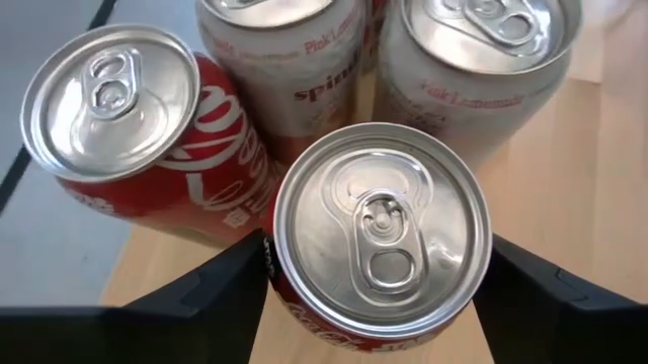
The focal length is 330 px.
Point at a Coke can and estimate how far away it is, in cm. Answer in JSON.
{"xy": [140, 134], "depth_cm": 9.1}
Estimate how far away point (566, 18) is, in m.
0.097
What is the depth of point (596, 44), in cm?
39.9
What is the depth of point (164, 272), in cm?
20.0
